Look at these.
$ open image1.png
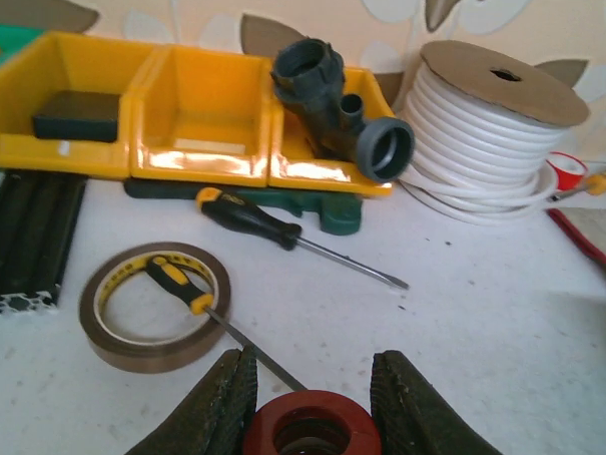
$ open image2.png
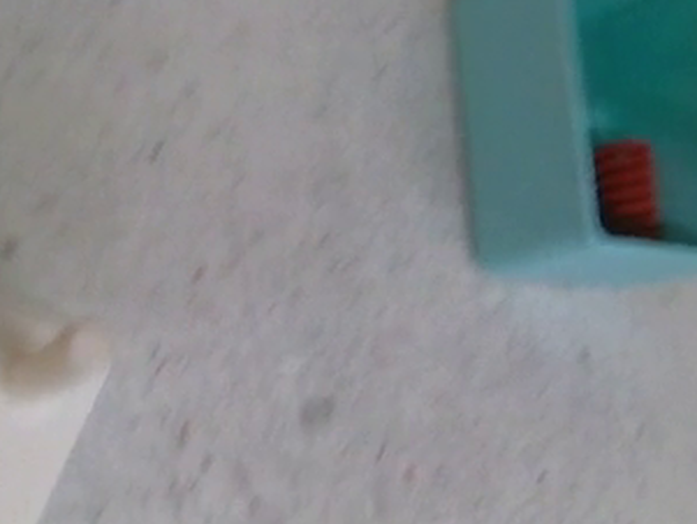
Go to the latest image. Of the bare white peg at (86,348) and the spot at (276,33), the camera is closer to the bare white peg at (86,348).
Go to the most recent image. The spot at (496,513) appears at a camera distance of 0.359 meters.
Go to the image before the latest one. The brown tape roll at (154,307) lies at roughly 0.285 meters from the camera.
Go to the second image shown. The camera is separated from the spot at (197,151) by 0.331 meters.
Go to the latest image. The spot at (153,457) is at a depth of 0.290 meters.
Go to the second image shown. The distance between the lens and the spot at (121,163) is 0.313 meters.
